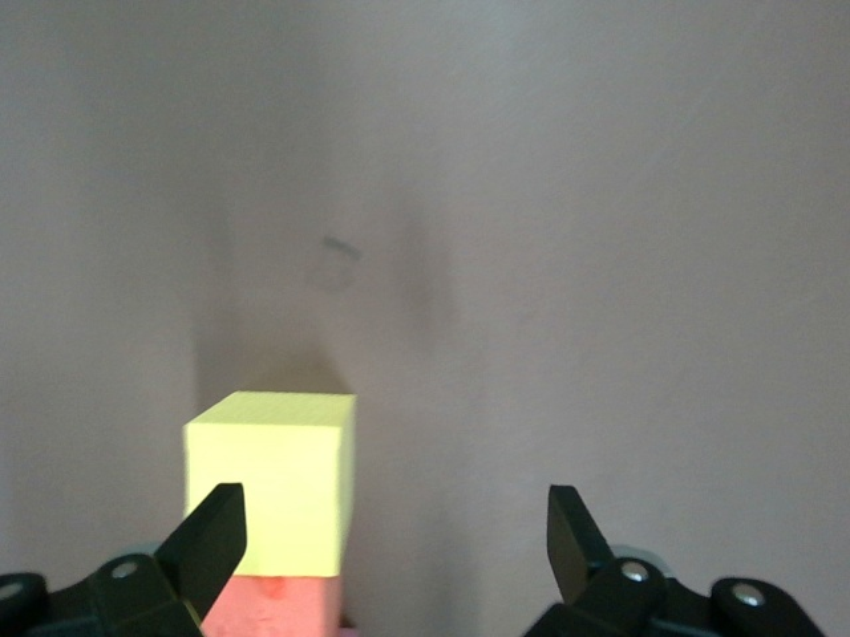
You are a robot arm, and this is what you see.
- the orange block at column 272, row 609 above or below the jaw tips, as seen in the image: below
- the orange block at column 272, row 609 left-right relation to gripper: left
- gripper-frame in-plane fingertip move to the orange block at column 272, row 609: left: 5.0 centimeters / down: 5.1 centimeters
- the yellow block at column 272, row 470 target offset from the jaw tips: left: 4.8 centimeters / up: 0.5 centimeters / forward: 2.9 centimeters
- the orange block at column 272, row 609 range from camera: 19.8 centimeters
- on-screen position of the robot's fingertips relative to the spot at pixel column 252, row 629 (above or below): above
